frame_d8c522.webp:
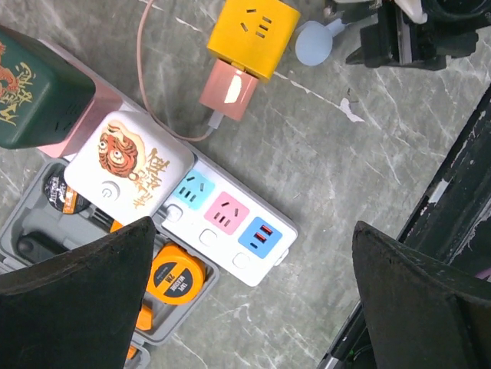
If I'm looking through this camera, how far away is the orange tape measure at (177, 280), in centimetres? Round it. Somewhere near 35 centimeters.
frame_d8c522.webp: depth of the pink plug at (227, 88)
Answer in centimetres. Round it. Close to 30 centimeters.
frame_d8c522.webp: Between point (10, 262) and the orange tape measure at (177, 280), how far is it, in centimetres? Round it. roughly 17 centimeters
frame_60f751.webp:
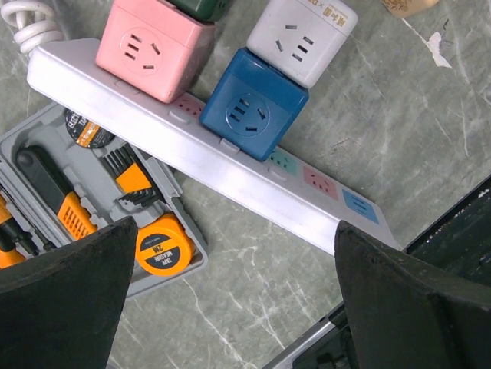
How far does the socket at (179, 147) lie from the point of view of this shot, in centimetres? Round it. 23 centimeters, roughly.
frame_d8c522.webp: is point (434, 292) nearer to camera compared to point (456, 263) Yes
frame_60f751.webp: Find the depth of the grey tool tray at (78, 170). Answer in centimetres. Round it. The camera is 32 centimeters from the grey tool tray at (78, 170).
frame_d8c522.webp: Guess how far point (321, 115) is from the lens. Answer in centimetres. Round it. Its depth is about 34 centimeters.
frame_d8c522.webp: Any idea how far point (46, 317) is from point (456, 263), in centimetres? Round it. roughly 42 centimeters
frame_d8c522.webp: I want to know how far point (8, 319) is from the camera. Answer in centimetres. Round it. That's 7 centimeters.
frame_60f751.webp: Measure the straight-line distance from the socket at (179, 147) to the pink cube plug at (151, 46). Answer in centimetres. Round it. Just about 7 centimeters.
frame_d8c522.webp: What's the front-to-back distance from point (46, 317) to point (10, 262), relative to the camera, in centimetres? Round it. Point (10, 262) sits 27 centimeters further back.
